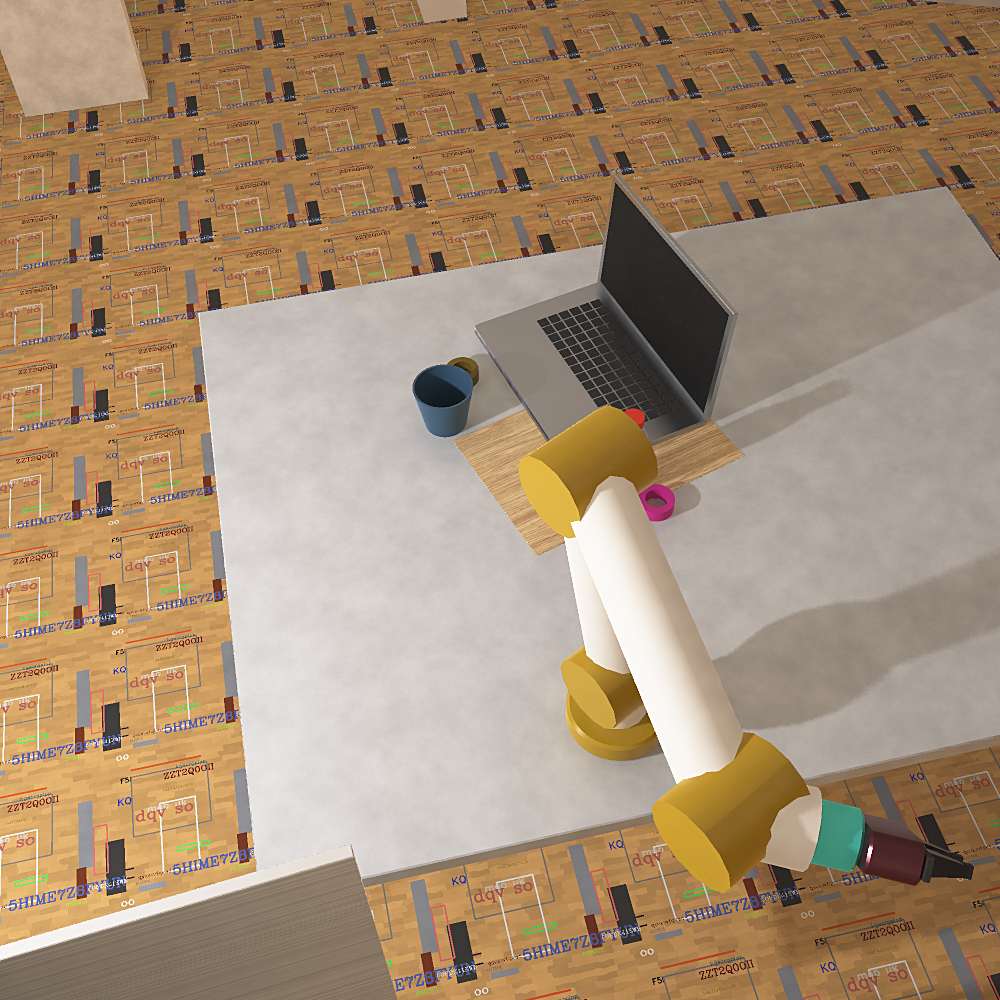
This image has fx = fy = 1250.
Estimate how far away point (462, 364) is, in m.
1.929
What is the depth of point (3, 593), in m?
2.461
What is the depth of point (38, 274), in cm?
304.0
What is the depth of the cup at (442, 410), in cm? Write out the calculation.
Actual size ≈ 10.5 cm
Edges: (442, 365), (442, 436)
Size in the image = 436 - 365 = 71 px
Distance from the camera = focal length * actual size / size in the image = 1250 * 10.5 / 71 = 184.9 cm
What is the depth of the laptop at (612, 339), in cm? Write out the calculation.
Actual size ≈ 32.8 cm
Edges: (528, 413), (697, 266)
Size in the image = sqrt((697 - 528)^2 + (413 - 266)^2) = 224 px
Distance from the camera = focal length * actual size / size in the image = 1250 * 32.8 / 224 = 183.0 cm
